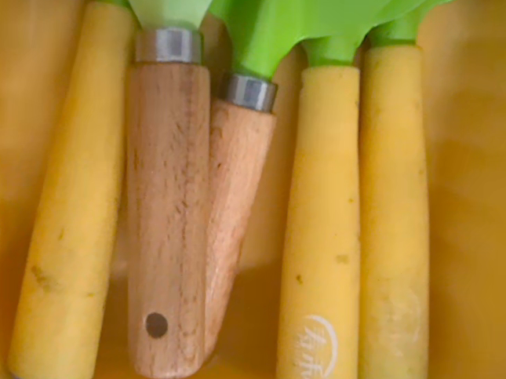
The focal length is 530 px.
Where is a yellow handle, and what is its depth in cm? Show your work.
Position in the image: (65, 281)
Endpoints: (42, 190), (118, 204)
Apparent span = sqrt((118 - 42)^2 + (204 - 190)^2) = 77 px
Physical span ≈ 2.1 cm
Depth = focal length * physical span / apparent span = 530 * 2.1 / 77 = 14.5 cm
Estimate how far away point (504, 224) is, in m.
0.157
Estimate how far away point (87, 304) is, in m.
0.146
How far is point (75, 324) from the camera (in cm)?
14.5
